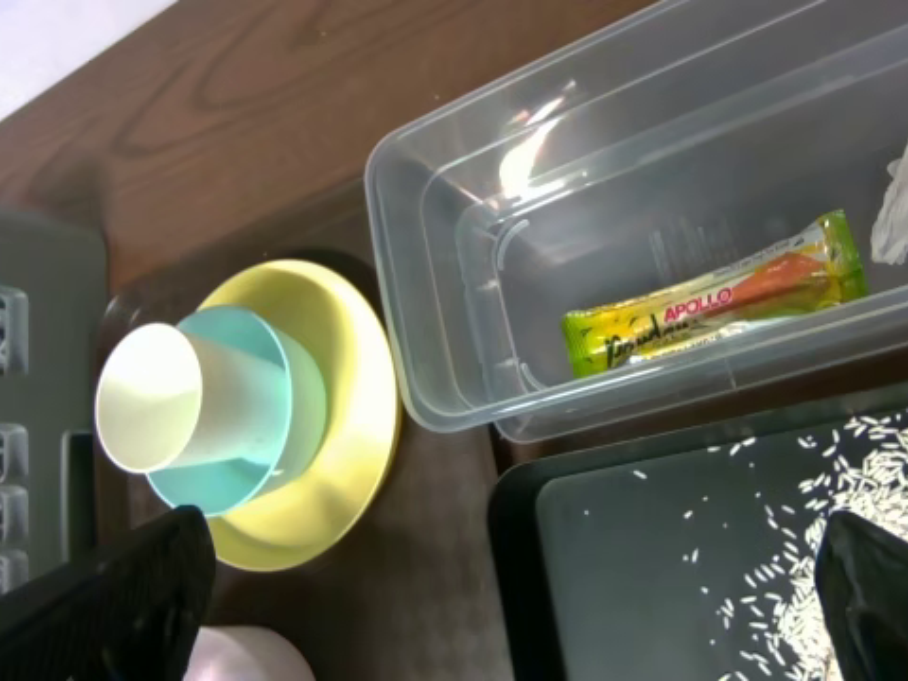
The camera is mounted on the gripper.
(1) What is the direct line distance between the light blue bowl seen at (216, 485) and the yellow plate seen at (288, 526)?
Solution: Approx. 1.9in
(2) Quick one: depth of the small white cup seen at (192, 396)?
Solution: Approx. 11.8in
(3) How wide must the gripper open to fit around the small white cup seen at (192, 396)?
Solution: Approx. 2.5in
